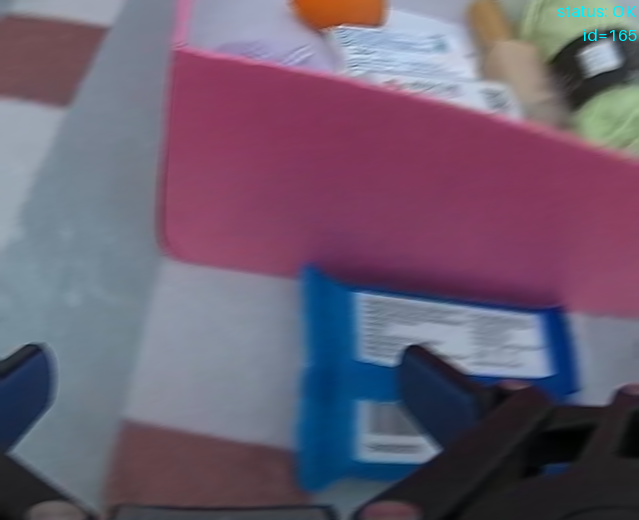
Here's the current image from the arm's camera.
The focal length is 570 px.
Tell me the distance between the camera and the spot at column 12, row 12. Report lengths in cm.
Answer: I'd estimate 27.0 centimetres.
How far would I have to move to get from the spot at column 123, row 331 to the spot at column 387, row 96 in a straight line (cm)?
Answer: It comes to 12.8 centimetres.
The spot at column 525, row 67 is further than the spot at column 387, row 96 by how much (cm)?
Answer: Depth difference is 15.6 centimetres.
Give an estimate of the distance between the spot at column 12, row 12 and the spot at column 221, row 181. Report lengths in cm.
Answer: Straight line: 20.6 centimetres.
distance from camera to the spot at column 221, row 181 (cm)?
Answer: That's 17.7 centimetres.
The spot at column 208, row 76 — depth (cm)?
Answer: 13.8 centimetres or so.
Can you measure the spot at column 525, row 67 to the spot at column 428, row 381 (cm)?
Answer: Roughly 23.8 centimetres.
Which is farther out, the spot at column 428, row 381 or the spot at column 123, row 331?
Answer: The spot at column 123, row 331 is the more distant one.
